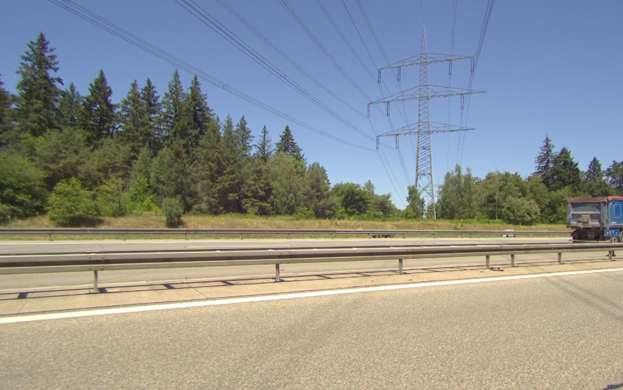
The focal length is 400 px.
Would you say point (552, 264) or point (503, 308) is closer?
point (503, 308)

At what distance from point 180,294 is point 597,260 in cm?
1648

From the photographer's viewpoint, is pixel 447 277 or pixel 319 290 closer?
pixel 319 290

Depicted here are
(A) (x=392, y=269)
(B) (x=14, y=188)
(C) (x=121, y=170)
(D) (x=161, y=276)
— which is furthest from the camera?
(C) (x=121, y=170)

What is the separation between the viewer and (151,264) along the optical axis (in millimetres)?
7780

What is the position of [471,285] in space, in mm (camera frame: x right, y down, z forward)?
(3751, 2052, 9625)

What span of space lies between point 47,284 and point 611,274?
49.6ft

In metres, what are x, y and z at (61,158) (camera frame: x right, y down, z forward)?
(-43.05, -6.01, 67.33)

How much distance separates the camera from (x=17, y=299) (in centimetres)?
691

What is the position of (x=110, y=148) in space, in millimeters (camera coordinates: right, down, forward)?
(-38930, -8594, 76053)

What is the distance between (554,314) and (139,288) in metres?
7.77

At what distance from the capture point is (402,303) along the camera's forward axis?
7317 mm

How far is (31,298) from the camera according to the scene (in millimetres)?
6942

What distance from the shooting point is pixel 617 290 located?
9352 millimetres

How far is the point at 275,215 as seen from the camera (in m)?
77.6

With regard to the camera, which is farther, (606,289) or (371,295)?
(606,289)

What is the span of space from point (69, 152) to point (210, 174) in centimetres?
2488

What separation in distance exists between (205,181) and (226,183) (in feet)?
13.2

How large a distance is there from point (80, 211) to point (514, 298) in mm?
56995

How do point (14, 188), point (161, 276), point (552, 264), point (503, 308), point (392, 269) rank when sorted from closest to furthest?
point (503, 308)
point (161, 276)
point (392, 269)
point (552, 264)
point (14, 188)

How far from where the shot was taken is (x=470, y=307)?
23.3ft

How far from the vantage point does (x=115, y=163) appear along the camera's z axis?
74.5m

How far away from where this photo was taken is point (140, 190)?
68.0 meters
